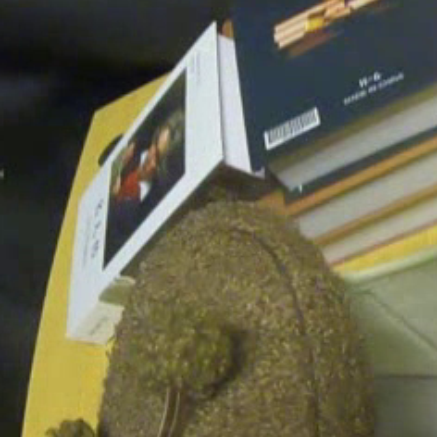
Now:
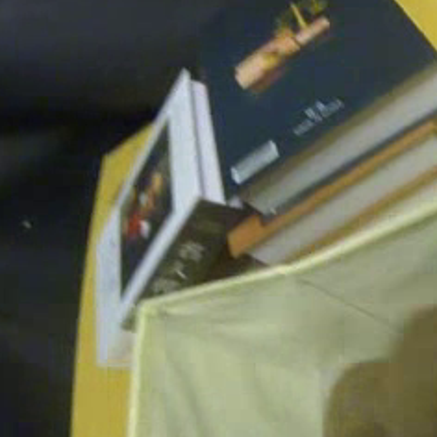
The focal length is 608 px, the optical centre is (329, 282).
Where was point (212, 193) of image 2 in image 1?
[235, 158]
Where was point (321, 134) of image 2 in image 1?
[374, 107]
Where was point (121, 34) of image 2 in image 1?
out of view
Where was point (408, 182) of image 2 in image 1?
out of view
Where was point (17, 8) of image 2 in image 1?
out of view
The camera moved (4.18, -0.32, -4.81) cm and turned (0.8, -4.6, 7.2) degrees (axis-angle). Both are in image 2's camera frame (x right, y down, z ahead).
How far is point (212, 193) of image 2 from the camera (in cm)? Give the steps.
In image 1: (235, 158)
Lens distortion: too large to triangulate
Depth ≈ 41.1 cm
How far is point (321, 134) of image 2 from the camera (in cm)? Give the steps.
In image 1: (374, 107)
Lens distortion: too large to triangulate
Depth ≈ 35.8 cm
